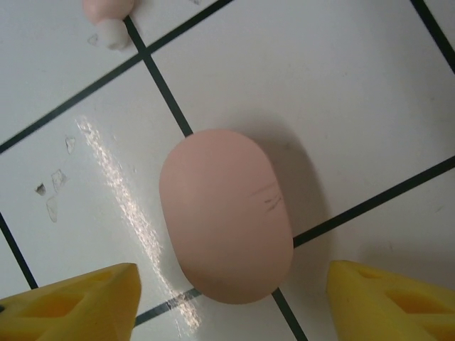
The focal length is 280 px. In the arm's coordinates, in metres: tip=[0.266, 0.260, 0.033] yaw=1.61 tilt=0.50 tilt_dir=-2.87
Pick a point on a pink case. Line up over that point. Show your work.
Pink case: pixel (225, 213)
Where the gripper would land: (233, 275)
Error right in the image ≈ -0.003 m
Error up in the image ≈ 0.021 m
Image right, in the arm's axes = (cos(yaw), sin(yaw)) = (cos(1.61), sin(1.61)) = (-0.039, 0.999)
Image up, in the arm's axes = (-sin(yaw), cos(yaw)) = (-0.999, -0.039)
Move = error right · image right + error up · image up = -0.003 · (-0.039, 0.999) + 0.021 · (-0.999, -0.039) = (-0.021, -0.004) m
New position = tip + move = (0.266, 0.260) + (-0.021, -0.004) = (0.245, 0.256) m
Distance to move = √((-0.021)² + (-0.004)²) = 0.021 m
Lined up already (within 0.02 m)? 0.021 ≥ 0.02, so no
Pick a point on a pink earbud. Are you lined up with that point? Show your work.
Pink earbud: pixel (106, 13)
Where the gripper would land: (233, 275)
Error right in the image ≈ -0.050 m
Error up in the image ≈ 0.099 m
Image right, in the arm's axes = (cos(yaw), sin(yaw)) = (cos(1.61), sin(1.61)) = (-0.039, 0.999)
Image up, in the arm's axes = (-sin(yaw), cos(yaw)) = (-0.999, -0.039)
Move = error right · image right + error up · image up = -0.050 · (-0.039, 0.999) + 0.099 · (-0.999, -0.039) = (-0.097, -0.054) m
New position = tip + move = (0.266, 0.260) + (-0.097, -0.054) = (0.169, 0.206) m
Distance to move = √((-0.097)² + (-0.054)²) = 0.111 m
Lined up (within 0.02 m)? 0.111 ≥ 0.02, so no
